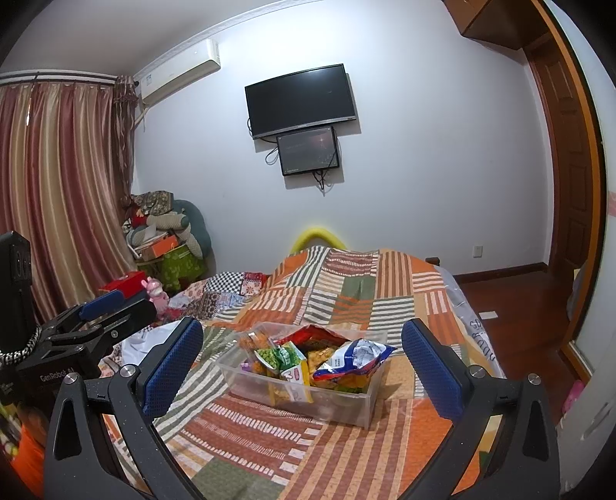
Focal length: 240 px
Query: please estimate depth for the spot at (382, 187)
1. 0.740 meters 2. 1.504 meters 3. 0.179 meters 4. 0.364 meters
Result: 2
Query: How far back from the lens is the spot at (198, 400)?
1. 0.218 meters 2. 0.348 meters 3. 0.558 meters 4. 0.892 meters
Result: 2
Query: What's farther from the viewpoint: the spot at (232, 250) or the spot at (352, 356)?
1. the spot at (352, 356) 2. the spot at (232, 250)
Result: 2
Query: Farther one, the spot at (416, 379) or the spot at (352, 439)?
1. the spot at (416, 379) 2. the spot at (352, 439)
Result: 1
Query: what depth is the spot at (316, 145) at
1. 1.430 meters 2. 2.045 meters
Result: 1
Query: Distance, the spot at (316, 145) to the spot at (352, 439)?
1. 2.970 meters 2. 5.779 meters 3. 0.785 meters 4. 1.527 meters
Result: 4
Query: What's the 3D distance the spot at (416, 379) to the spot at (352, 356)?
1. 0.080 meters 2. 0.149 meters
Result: 2
